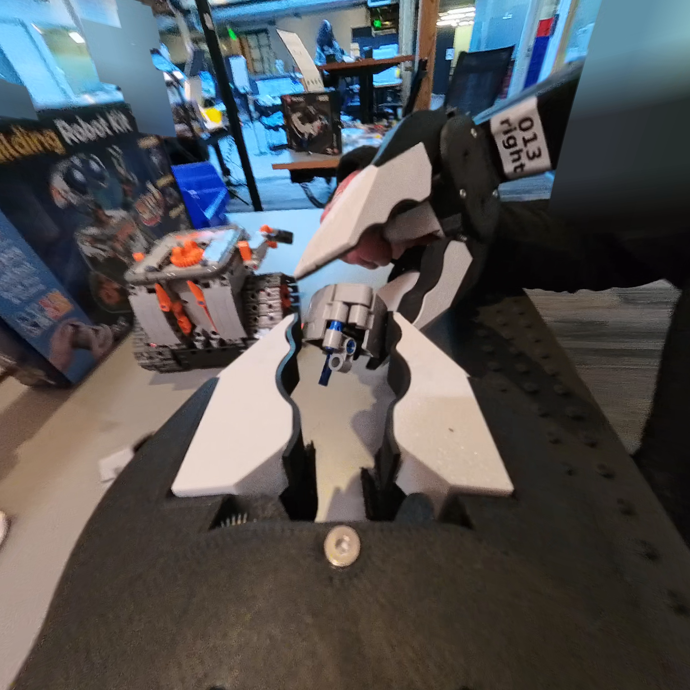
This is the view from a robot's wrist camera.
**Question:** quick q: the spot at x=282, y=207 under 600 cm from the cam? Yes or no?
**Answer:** Yes.

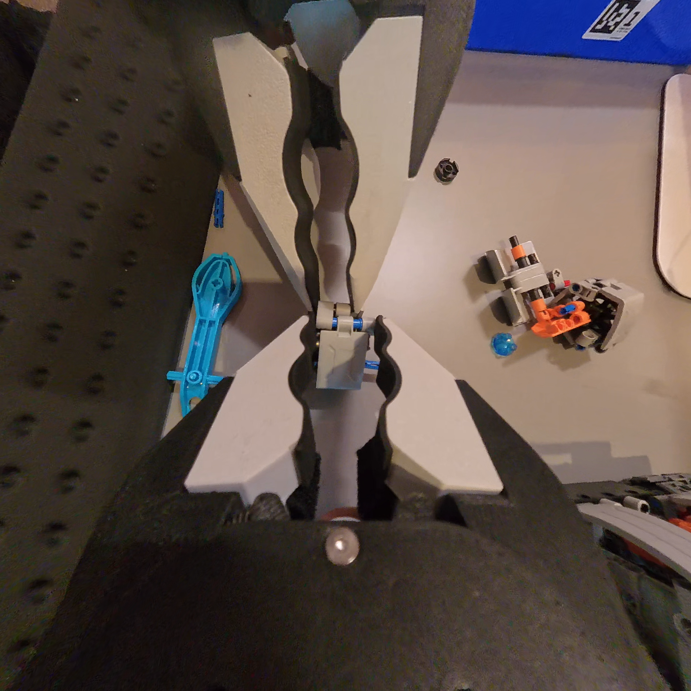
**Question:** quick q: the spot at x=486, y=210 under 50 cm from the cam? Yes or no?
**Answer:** Yes.

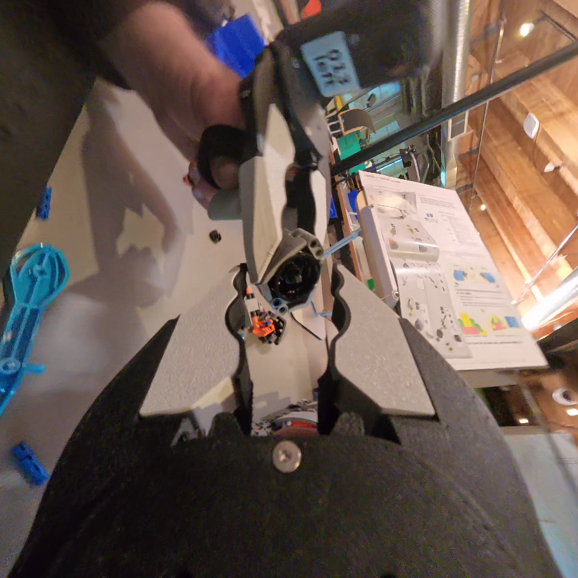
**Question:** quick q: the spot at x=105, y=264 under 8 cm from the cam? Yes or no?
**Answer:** No.

